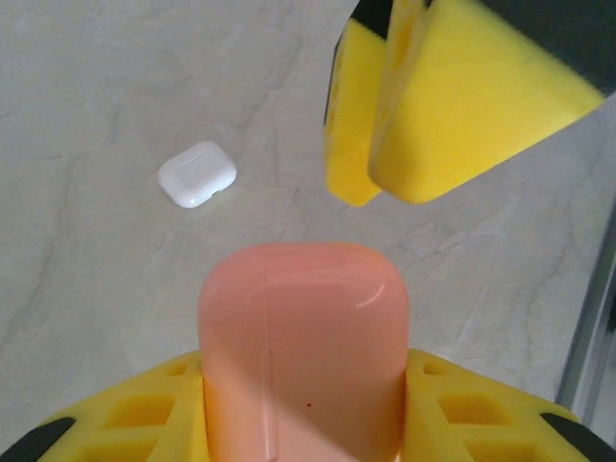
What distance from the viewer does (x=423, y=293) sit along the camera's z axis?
12.80 inches

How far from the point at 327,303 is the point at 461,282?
30.4 centimetres

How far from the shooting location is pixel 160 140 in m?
0.331

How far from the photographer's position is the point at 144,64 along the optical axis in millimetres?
361

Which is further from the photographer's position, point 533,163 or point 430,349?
point 533,163

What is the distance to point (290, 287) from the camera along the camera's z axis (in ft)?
0.226

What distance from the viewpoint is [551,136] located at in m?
0.447

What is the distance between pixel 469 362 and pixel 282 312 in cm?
29.3

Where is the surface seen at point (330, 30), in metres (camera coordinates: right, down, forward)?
(0.033, -0.236, 0.438)

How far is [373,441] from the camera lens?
0.243 ft

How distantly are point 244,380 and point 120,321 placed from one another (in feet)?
0.758

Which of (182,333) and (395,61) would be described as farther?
(182,333)

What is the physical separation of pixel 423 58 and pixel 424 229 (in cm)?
30.4

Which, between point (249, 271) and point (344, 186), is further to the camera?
point (344, 186)

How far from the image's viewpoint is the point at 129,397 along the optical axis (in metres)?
0.067

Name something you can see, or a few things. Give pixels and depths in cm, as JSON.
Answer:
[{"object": "closed white case", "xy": [196, 173], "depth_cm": 30.1}]

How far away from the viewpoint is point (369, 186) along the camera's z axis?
0.132m

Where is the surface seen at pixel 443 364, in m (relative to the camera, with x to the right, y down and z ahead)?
(0.029, 0.027, 0.078)
